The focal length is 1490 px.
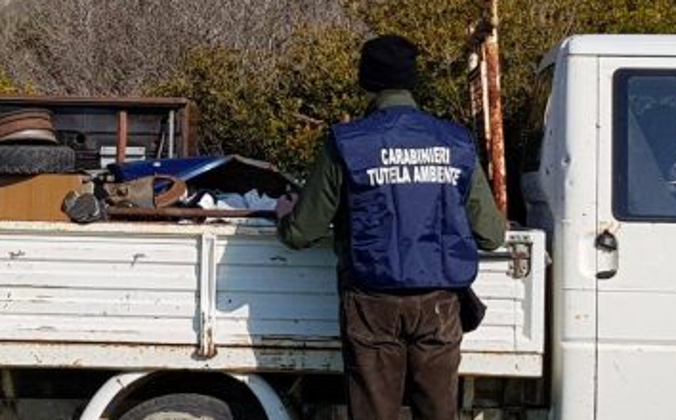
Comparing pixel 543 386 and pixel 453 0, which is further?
pixel 453 0

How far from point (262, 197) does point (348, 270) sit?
1.85m

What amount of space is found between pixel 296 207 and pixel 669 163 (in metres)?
1.46

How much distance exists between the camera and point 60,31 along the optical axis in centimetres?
1734

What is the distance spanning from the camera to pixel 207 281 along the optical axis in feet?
18.8

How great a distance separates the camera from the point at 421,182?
17.4ft

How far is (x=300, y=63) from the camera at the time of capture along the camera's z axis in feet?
42.7

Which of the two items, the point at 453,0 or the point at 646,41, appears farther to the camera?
the point at 453,0

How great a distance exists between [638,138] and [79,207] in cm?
231

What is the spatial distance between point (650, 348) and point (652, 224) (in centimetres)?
47

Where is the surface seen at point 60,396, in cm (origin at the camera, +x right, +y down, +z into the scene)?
(-112, 75, 612)

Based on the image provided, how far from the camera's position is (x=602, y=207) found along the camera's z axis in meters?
5.65

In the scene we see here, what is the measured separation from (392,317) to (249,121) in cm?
760

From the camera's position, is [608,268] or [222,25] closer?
[608,268]

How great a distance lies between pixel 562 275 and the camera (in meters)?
5.66

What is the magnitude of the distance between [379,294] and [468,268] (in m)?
0.34

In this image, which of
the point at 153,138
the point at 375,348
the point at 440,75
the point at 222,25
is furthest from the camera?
the point at 222,25

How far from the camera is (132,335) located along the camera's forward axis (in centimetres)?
576

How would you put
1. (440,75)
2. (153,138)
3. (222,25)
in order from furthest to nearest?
(222,25) > (440,75) > (153,138)

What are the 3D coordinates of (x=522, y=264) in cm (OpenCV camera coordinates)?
(70, 21, 565)

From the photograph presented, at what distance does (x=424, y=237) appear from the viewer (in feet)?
17.3

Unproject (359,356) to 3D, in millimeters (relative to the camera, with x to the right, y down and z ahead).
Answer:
(79, 520, 5331)

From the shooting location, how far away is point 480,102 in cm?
683
